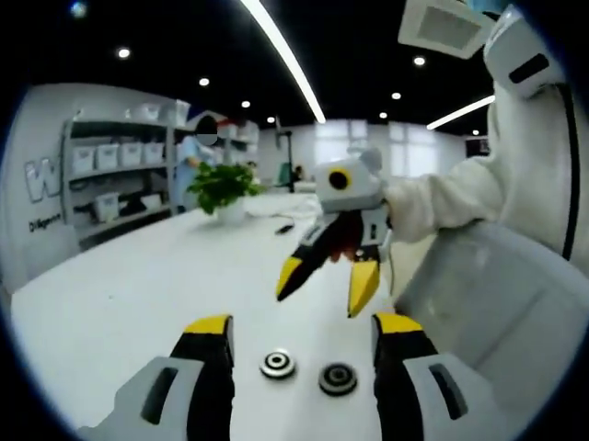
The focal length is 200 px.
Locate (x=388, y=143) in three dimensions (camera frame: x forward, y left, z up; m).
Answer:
(4.684, -2.489, 2.263)

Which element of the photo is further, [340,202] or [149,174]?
[149,174]

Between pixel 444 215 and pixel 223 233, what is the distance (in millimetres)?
738

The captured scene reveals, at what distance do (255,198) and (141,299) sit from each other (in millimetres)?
1463

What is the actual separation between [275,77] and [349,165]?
4.037 m

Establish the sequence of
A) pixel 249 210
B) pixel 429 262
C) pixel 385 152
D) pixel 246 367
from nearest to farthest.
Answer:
pixel 246 367
pixel 429 262
pixel 249 210
pixel 385 152

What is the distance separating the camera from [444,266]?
247 mm

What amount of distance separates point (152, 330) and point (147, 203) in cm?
242.4

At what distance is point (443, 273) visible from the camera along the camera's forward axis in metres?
0.245

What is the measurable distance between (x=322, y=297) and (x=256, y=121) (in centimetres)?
572.3

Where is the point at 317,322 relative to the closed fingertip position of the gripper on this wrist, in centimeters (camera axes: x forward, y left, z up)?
(16.6, -2.6, -9.4)

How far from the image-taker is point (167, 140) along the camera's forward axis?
6.234 ft

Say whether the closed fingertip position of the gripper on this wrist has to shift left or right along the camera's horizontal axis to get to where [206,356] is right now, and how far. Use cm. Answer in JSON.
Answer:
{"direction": "left", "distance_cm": 4.2}

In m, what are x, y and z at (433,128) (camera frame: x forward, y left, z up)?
(4.084, -3.802, 2.762)

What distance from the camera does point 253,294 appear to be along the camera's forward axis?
35.8cm

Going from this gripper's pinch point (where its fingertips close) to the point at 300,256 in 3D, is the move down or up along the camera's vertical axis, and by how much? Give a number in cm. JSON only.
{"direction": "up", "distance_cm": 2.6}

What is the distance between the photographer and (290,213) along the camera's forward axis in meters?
1.072

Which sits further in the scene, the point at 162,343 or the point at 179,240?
the point at 179,240

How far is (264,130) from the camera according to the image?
5.263 m

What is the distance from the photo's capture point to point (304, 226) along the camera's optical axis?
81.1cm

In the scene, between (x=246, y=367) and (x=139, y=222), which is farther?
(x=139, y=222)

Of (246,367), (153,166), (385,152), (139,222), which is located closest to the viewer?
(246,367)

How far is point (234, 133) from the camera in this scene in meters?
3.455

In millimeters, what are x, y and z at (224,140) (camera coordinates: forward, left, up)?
(3327, 1442, 1646)

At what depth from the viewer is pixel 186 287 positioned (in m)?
0.368

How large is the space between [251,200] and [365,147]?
58.23 inches

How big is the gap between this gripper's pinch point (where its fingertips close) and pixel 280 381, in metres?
0.141
